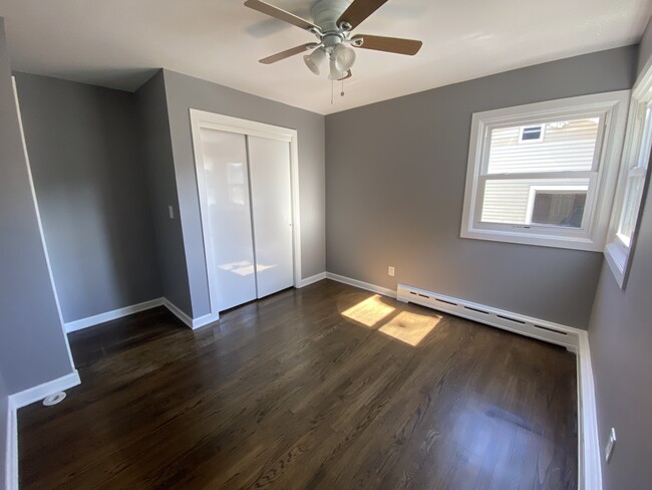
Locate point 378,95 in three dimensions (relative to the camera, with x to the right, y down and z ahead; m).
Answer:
(0.58, -1.64, 2.89)

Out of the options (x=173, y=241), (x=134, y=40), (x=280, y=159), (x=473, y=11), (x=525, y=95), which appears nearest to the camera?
(x=473, y=11)

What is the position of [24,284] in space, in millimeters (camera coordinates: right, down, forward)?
(-1910, 251, 1664)

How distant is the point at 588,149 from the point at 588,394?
69.5 inches

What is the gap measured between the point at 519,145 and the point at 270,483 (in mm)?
3023

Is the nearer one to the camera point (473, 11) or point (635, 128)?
point (473, 11)

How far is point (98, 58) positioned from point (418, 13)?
2.30m

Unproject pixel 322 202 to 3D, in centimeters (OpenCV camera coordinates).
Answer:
(-5, -63, 385)

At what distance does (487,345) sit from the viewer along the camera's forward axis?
2.32 meters

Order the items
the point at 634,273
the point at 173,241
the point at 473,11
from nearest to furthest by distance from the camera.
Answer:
1. the point at 634,273
2. the point at 473,11
3. the point at 173,241

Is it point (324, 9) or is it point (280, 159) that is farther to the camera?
point (280, 159)

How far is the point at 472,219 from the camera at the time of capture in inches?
103

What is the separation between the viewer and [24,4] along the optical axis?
54.4 inches

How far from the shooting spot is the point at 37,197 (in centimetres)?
233

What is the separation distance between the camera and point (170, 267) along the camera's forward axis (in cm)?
288

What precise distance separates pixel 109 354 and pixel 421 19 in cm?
340

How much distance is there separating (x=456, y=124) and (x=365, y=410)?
2618 mm

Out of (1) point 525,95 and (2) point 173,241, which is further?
(2) point 173,241

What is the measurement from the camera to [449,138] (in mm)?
2627

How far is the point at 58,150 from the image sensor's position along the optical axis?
241 centimetres

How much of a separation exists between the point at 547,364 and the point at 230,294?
3021 mm

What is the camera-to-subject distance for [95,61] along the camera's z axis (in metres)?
2.03

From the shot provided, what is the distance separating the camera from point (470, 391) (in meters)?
1.83
